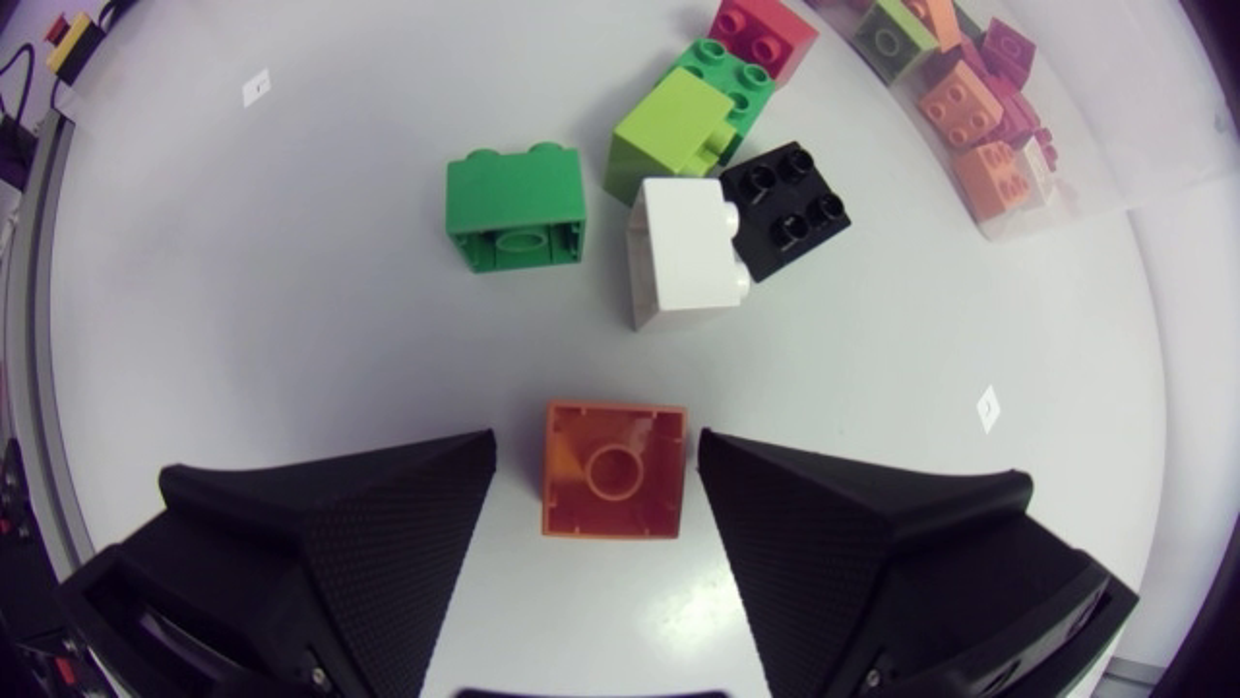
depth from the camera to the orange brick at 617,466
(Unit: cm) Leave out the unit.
10.0

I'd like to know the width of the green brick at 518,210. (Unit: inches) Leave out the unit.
1.2

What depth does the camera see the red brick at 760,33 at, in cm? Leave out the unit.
11.8

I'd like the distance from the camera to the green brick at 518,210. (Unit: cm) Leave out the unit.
9.4

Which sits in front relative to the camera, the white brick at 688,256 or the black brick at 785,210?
white brick

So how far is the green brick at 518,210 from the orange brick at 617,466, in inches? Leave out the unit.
2.5

